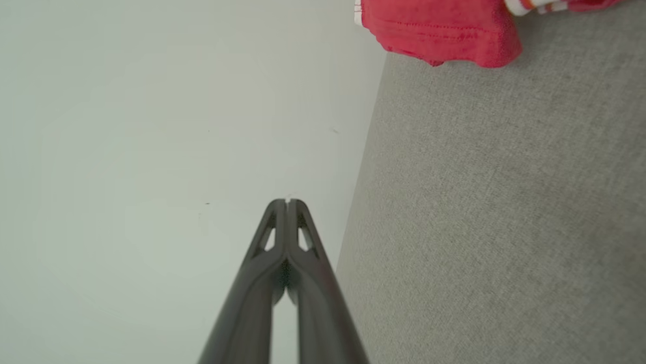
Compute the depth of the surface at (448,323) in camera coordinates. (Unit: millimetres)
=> 202 mm.
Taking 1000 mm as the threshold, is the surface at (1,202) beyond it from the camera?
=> No.
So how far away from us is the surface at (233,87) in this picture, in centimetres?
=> 56.8 cm.
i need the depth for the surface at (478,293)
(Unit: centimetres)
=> 18.1 cm.
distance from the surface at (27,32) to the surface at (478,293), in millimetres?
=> 735 mm.
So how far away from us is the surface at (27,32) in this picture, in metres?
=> 0.485 m.
